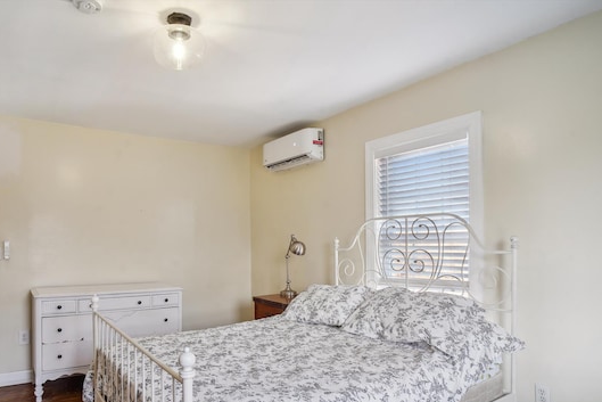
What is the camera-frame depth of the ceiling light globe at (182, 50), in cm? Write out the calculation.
Edges: (151, 48), (206, 48)
Real span parallel to the image plane: about 27.7 cm
Span in pixels = 206 - 151 = 55 px
Focal length: about 380 px
Distance = focal length * real span / span in pixels = 380 * 27.7 / 55 = 191.4 cm
